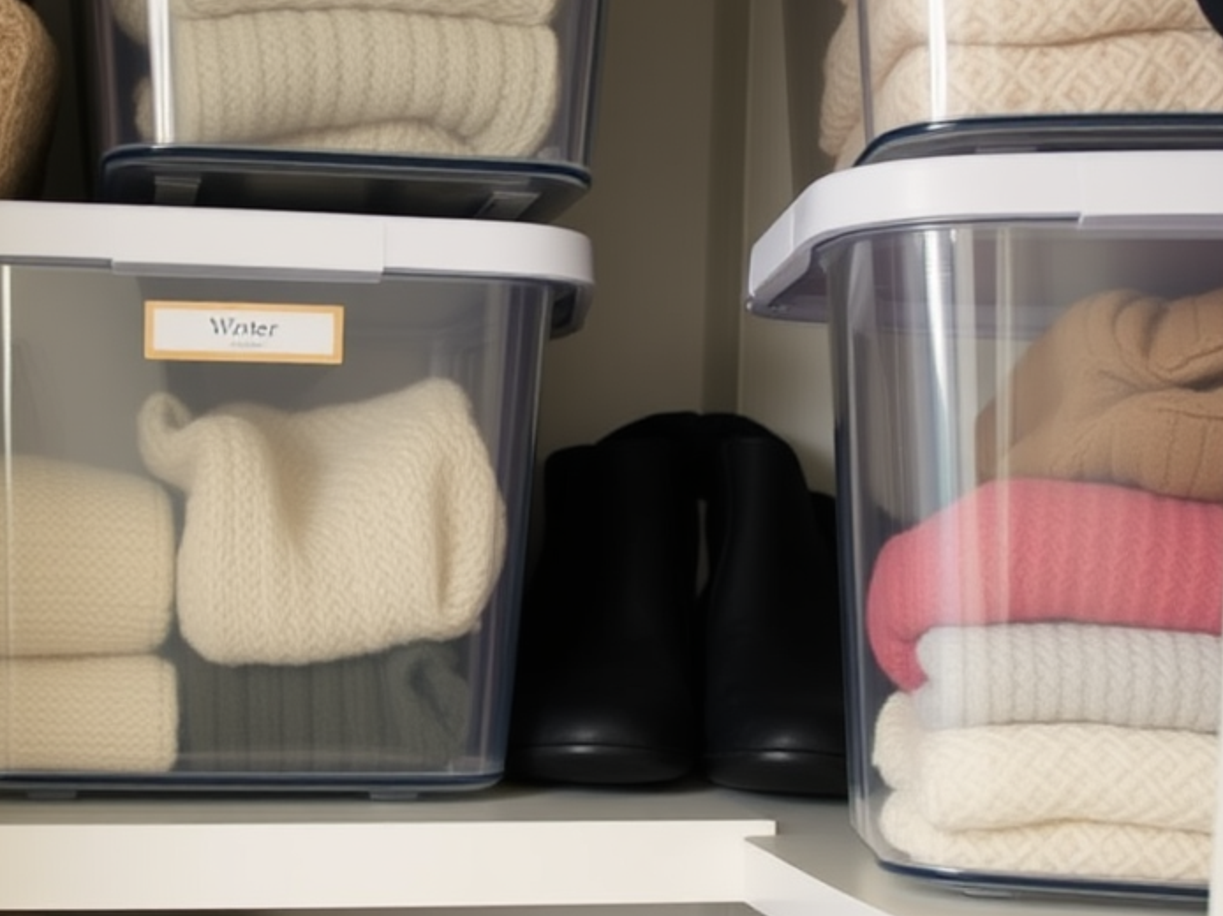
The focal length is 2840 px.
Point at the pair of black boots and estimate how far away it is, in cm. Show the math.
Location: (674, 627)
Endpoints: (679, 777), (684, 413)
Size in pixels = √((684 − 679)² + (777 − 413)²) = 364 px
Actual size ≈ 16.5 cm
Distance from the camera = focal length × actual size / size in pixels = 2840 × 16.5 / 364 = 128.7 cm
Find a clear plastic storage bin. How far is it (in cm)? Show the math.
Location: (1028, 502)
Endpoints: (1012, 161), (1049, 885)
Size in pixels = √((1049 − 1012)² + (885 − 161)²) = 725 px
Actual size ≈ 25.2 cm
Distance from the camera = focal length × actual size / size in pixels = 2840 × 25.2 / 725 = 98.7 cm
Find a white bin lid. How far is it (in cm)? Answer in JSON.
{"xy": [231, 245], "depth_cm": 113.4}
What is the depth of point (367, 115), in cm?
113.8
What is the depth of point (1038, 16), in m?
0.98
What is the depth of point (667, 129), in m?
1.46
